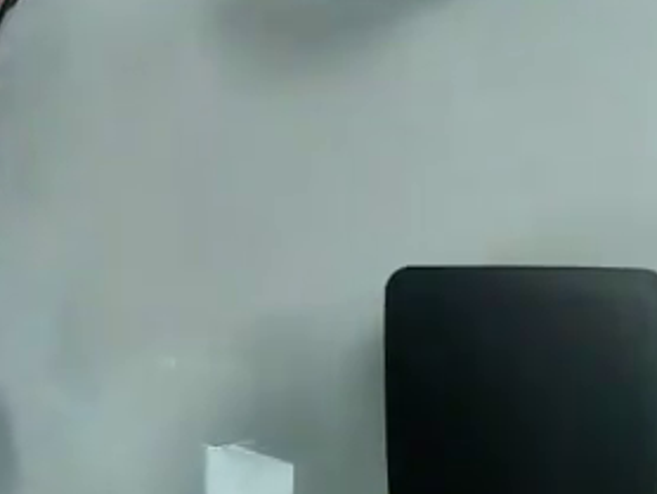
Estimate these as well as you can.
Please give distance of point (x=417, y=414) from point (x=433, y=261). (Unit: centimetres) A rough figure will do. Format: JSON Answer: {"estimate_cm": 5}
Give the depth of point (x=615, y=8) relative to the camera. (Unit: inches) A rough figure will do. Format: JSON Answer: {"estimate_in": 4}
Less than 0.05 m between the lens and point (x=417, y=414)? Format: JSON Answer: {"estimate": false}
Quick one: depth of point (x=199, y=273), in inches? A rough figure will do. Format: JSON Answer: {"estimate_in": 6}
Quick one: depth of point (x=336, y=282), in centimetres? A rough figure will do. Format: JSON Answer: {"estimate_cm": 13}
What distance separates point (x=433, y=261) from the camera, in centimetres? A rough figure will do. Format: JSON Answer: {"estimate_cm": 12}
